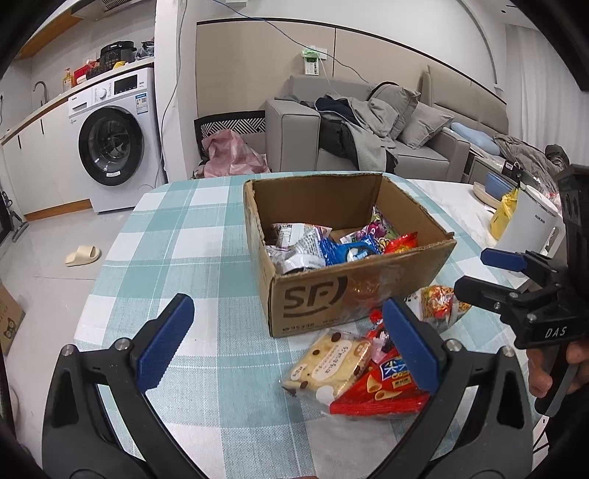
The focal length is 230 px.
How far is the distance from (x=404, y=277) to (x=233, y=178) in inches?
22.01

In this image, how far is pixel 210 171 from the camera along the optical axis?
1.714 meters

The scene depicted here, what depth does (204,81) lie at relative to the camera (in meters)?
1.637

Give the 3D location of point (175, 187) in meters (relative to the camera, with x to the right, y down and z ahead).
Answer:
(-0.344, -0.133, 0.614)

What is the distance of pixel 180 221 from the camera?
477mm

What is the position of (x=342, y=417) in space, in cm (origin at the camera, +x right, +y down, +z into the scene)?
(6.1, 20.9, 18.7)

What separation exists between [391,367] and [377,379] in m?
0.017

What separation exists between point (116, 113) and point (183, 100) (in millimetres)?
530

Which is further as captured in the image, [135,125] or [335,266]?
[135,125]

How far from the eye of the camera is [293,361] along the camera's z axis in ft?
0.821

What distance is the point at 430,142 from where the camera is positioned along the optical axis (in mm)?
1733

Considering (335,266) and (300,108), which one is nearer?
(335,266)

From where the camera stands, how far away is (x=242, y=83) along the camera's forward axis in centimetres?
170.9

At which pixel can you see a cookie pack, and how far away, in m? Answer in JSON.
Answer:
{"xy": [330, 365], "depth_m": 0.215}

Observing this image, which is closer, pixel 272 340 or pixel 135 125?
pixel 272 340

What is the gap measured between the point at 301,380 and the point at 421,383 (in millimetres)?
184

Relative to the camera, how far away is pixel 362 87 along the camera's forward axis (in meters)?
1.723

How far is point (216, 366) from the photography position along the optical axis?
0.770 ft
